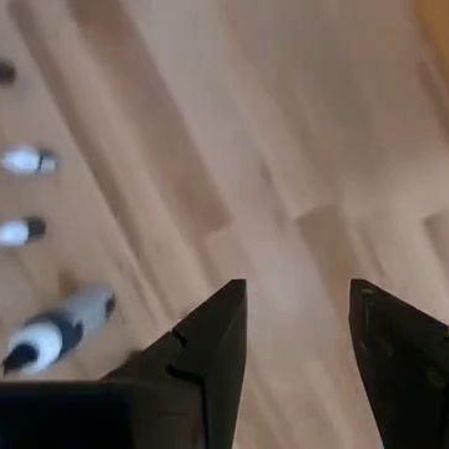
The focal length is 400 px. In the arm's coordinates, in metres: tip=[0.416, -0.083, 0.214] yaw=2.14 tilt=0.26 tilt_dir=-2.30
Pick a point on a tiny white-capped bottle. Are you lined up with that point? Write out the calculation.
Tiny white-capped bottle: pixel (28, 161)
Where the gripper would land: (296, 218)
Error right in the image ≈ -0.199 m
Error up in the image ≈ 0.044 m
Image right, in the arm's axes = (cos(yaw), sin(yaw)) = (cos(2.14), sin(2.14)) = (-0.539, 0.842)
Image up, in the arm's axes = (-sin(yaw), cos(yaw)) = (-0.842, -0.539)
Move = error right × image right + error up × image up = -0.199 × (-0.539, 0.842) + 0.044 × (-0.842, -0.539) = (0.070, -0.191) m
Target = tip + move = (0.416, -0.083) + (0.070, -0.191) = (0.486, -0.274) m
Length of the move = √(0.070² + (-0.191)²) = 0.203 m
Lined up (within 0.02 m)? 0.203 ≥ 0.02, so no
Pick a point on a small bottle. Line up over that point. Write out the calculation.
Small bottle: pixel (55, 329)
Where the gripper would land: (296, 218)
Error right in the image ≈ -0.154 m
Error up in the image ≈ -0.065 m
Image right, in the arm's axes = (cos(yaw), sin(yaw)) = (cos(2.14), sin(2.14)) = (-0.539, 0.842)
Image up, in the arm's axes = (-sin(yaw), cos(yaw)) = (-0.842, -0.539)
Move = error right × image right + error up × image up = -0.154 × (-0.539, 0.842) + (-0.065) × (-0.842, -0.539) = (0.138, -0.095) m
Target = tip + move = (0.416, -0.083) + (0.138, -0.095) = (0.554, -0.178) m
Length of the move = √(0.138² + (-0.095)²) = 0.168 m
Already lined up (within 0.02 m)? 0.168 ≥ 0.02, so no
